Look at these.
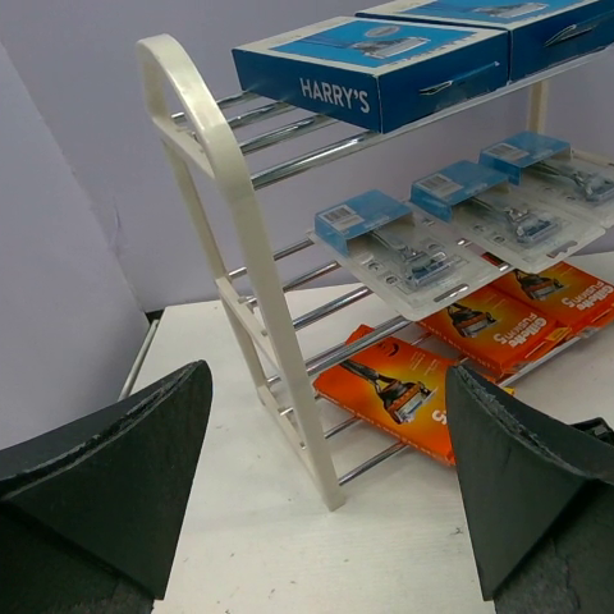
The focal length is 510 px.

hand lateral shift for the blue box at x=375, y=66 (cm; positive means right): 1.9
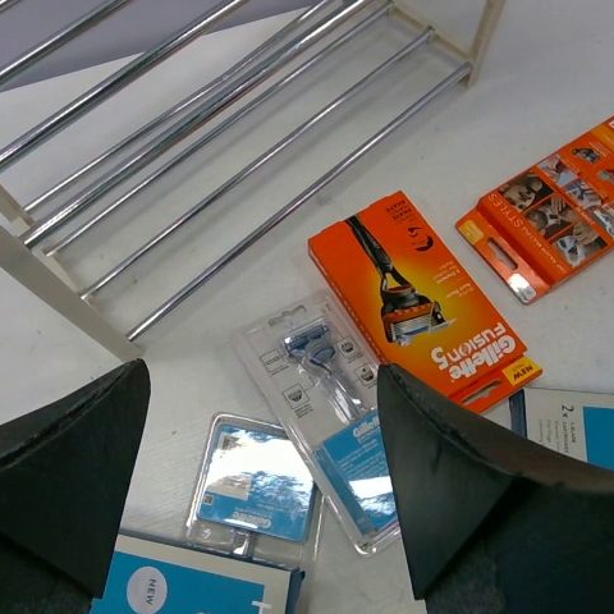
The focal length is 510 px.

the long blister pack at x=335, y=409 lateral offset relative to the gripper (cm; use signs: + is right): 4.5
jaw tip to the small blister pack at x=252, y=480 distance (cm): 25.0
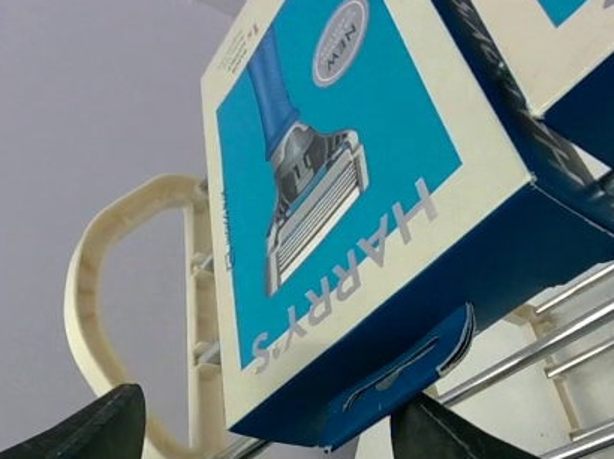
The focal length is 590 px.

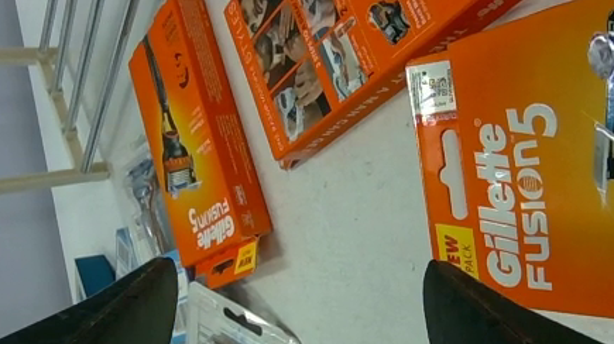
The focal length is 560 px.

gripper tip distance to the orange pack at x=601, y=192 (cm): 10.0
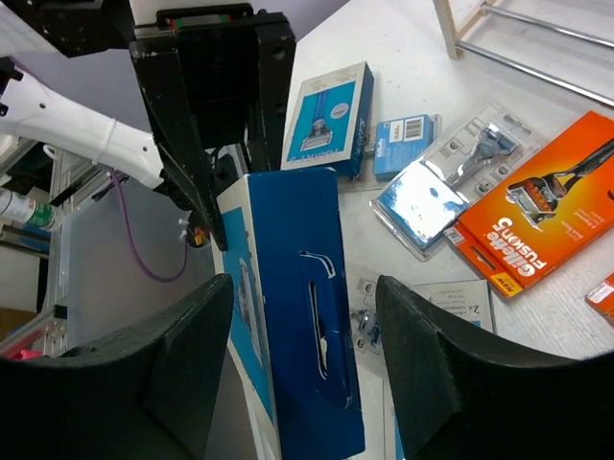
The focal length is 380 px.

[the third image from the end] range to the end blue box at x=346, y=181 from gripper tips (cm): 5.9
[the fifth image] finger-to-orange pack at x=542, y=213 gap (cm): 33.6
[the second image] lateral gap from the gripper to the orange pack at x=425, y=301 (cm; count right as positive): 12.0
